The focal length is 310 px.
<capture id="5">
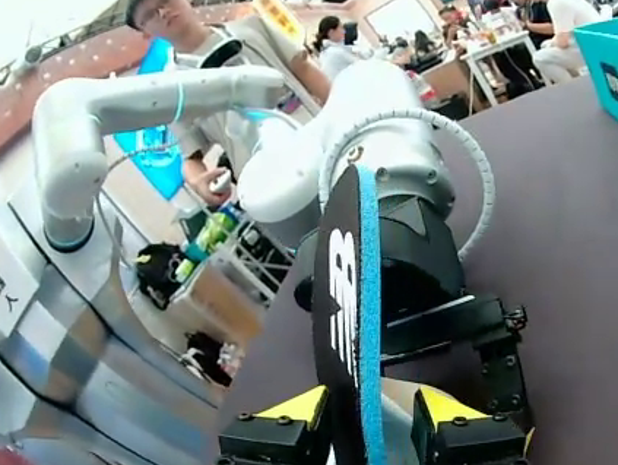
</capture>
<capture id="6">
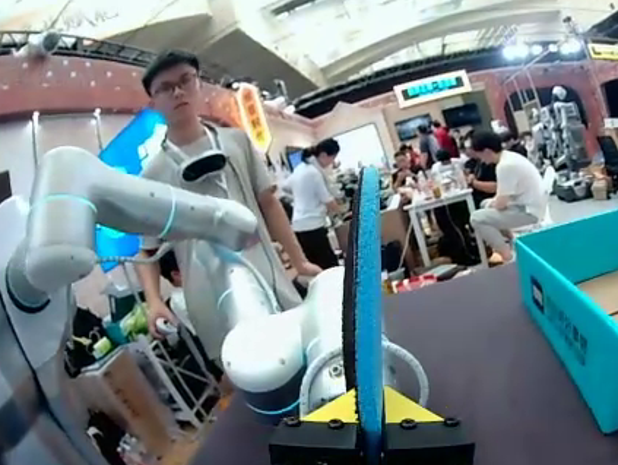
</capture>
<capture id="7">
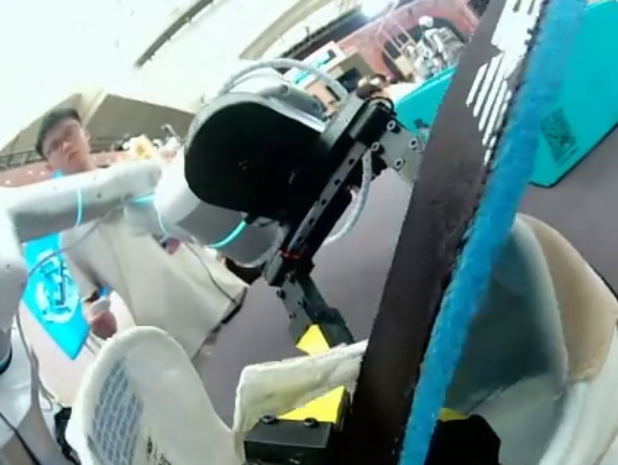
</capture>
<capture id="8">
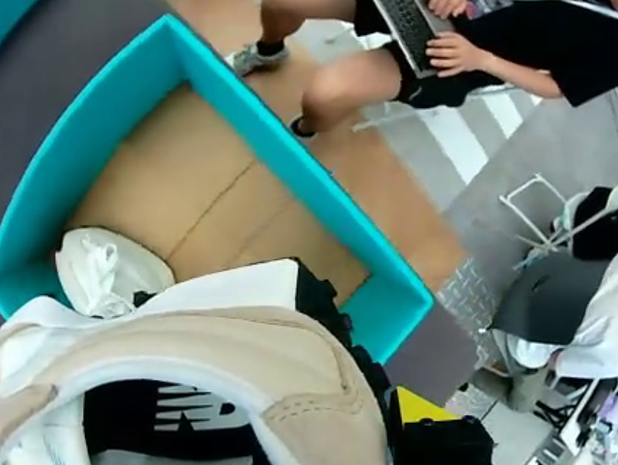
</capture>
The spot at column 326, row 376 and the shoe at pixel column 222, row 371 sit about one inch from each other.
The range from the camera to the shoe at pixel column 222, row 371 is three inches.
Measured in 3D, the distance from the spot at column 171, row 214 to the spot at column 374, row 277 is eleven inches.
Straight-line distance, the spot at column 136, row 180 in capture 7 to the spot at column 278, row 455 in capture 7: twenty-six inches.
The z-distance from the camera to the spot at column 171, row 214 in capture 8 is thirteen inches.
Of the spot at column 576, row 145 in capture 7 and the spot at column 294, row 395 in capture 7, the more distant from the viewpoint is the spot at column 576, row 145 in capture 7.
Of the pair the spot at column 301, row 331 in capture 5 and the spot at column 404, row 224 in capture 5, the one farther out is the spot at column 301, row 331 in capture 5.
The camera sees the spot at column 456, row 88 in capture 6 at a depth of two hundred thirty-seven inches.
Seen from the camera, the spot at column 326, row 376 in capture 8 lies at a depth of three inches.
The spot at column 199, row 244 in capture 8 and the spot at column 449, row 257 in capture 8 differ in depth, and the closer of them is the spot at column 199, row 244 in capture 8.
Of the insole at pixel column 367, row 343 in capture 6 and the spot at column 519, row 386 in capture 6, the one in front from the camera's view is the insole at pixel column 367, row 343 in capture 6.
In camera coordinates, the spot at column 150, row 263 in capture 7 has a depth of thirty-four inches.
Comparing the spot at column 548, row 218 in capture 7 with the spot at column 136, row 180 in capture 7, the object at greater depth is the spot at column 136, row 180 in capture 7.
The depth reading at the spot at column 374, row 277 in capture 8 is fifteen inches.
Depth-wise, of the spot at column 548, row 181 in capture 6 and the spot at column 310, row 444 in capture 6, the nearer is the spot at column 310, row 444 in capture 6.
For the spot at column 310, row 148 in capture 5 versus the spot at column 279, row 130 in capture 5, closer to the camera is the spot at column 310, row 148 in capture 5.
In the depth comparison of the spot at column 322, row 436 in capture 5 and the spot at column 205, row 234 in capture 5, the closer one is the spot at column 322, row 436 in capture 5.
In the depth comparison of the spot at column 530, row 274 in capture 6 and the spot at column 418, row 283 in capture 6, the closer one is the spot at column 530, row 274 in capture 6.
